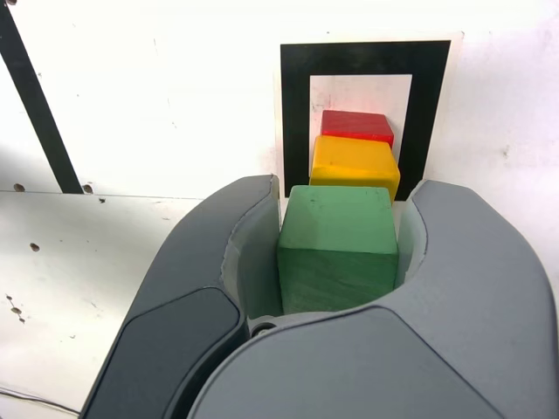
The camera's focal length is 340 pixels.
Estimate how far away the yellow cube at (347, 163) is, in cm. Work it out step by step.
Physical span ≈ 4.1 cm
Endpoints: (314, 156), (399, 174)
Span in the image = √((399 - 314)² + (174 - 156)²) = 87 px
Depth = focal length · physical span / span in the image = 340 · 4.1 / 87 = 16.0 cm
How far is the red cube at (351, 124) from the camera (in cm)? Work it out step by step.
Physical span ≈ 4.2 cm
Endpoints: (322, 119), (392, 132)
Span in the image = √((392 - 322)² + (132 - 119)²) = 71 px
Depth = focal length · physical span / span in the image = 340 · 4.2 / 71 = 20.1 cm
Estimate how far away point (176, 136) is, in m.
0.245
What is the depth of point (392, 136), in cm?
18.6
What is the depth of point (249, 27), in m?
0.202
